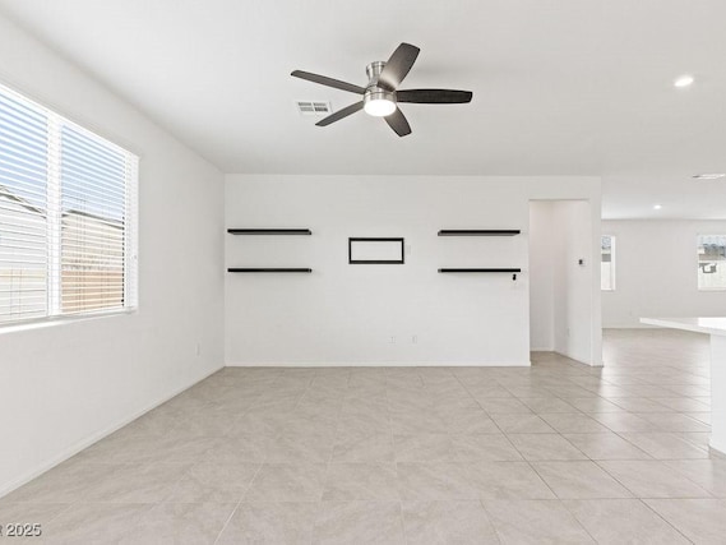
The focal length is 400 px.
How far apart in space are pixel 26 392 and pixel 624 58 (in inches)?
169

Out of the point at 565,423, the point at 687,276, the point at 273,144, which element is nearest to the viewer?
the point at 565,423

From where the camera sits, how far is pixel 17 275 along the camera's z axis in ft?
8.14

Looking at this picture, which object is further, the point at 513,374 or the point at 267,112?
the point at 513,374

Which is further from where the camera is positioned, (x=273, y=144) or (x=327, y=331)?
(x=327, y=331)

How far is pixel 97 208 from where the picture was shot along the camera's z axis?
10.4 feet

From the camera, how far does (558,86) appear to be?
9.88 feet

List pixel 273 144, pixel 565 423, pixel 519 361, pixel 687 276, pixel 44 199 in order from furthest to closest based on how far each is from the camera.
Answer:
1. pixel 687 276
2. pixel 519 361
3. pixel 273 144
4. pixel 565 423
5. pixel 44 199

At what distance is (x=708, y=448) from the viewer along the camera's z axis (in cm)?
281

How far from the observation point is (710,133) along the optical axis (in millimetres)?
3935

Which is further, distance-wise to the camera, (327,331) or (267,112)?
(327,331)

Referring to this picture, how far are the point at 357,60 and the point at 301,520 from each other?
2745 millimetres

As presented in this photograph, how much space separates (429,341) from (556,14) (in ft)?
13.9

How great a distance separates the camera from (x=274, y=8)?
7.21 ft

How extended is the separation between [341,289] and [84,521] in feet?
13.0

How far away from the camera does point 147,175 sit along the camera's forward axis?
381 centimetres

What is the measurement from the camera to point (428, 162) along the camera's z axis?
5.07m

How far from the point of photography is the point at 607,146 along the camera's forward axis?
14.3 ft

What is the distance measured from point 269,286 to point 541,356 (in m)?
4.31

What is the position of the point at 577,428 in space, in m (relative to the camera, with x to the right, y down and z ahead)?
(1.76, 1.28, 3.26)

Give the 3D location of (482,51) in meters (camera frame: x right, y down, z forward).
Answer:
(0.77, -1.41, 2.56)

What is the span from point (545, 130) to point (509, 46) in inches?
66.6

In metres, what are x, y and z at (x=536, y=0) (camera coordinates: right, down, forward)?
(0.91, -1.42, 2.09)
